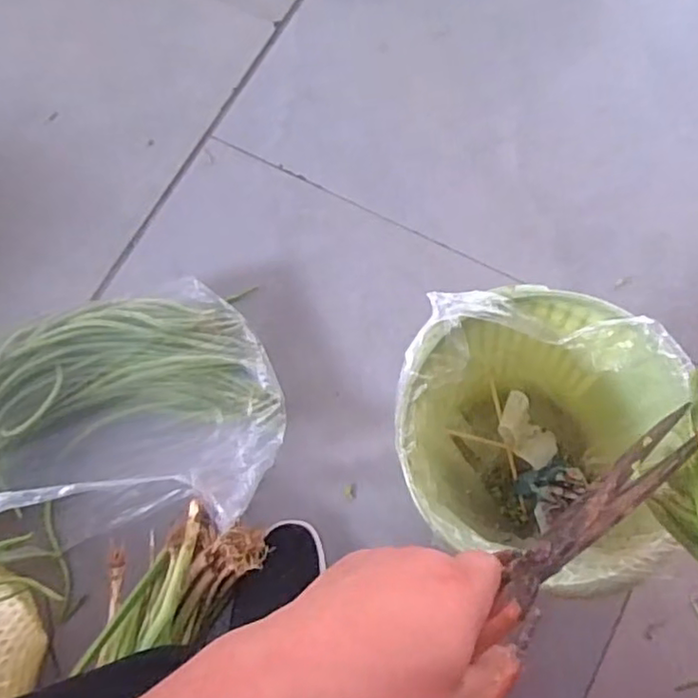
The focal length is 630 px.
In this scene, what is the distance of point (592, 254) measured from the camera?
2.619ft

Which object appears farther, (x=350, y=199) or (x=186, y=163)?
(x=186, y=163)

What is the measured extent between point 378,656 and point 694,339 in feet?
2.253

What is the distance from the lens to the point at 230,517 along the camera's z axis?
0.652 metres

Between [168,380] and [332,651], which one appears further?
[168,380]

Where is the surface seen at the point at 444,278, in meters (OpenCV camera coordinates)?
(0.131, -0.092, 0.826)

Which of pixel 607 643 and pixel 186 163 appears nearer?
pixel 607 643

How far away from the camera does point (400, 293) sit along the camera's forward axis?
83.7cm

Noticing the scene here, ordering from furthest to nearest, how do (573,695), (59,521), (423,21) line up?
1. (423,21)
2. (59,521)
3. (573,695)

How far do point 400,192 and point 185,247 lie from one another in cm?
29.6

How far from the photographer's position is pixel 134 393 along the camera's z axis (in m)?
0.796

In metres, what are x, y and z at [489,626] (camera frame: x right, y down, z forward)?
(0.063, 0.122, 0.268)

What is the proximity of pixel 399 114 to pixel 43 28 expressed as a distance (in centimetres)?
55.8

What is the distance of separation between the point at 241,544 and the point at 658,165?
0.731 metres

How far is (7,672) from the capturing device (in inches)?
27.54

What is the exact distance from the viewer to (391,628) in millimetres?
249

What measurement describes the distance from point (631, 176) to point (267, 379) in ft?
1.827

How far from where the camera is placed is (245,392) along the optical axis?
770 millimetres

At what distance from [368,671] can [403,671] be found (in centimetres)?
1.4

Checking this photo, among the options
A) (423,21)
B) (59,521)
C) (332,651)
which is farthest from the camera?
(423,21)

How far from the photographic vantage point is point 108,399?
0.785 m

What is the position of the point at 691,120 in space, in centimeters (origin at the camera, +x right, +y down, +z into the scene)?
(49.1, -32.6, 85.2)

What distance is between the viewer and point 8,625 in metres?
0.710
